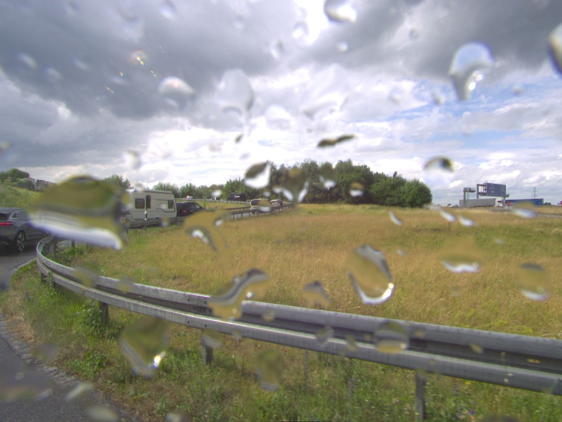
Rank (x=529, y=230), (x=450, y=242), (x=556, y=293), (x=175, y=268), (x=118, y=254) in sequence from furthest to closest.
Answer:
(x=529, y=230) → (x=450, y=242) → (x=118, y=254) → (x=175, y=268) → (x=556, y=293)

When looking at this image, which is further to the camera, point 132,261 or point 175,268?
point 132,261

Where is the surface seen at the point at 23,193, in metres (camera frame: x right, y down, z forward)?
(-43.42, -2.72, 60.62)

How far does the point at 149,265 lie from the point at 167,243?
16.0 feet

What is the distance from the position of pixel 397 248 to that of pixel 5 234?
1764 cm

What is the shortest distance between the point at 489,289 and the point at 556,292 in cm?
137

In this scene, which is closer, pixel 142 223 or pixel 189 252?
pixel 189 252

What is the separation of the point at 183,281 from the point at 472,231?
22.4 m

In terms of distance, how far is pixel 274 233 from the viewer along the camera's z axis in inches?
892

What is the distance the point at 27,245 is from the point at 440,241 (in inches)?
843

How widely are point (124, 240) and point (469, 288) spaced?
13609 mm

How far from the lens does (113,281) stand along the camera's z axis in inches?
317

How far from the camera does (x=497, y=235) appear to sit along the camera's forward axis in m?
21.6

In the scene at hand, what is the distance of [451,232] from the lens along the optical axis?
77.7 feet

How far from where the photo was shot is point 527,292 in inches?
291

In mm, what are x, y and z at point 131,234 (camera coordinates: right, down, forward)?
(-8030, 1195, 19030)

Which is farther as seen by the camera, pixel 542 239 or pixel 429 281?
pixel 542 239

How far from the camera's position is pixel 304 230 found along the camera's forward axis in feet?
79.8

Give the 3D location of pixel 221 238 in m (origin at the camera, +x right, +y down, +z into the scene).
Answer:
(-3.31, 1.47, 19.52)

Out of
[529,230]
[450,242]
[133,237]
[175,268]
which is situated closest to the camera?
[175,268]

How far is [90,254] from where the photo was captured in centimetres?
1253

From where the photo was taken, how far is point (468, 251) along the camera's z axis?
17.4m

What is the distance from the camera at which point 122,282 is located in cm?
734
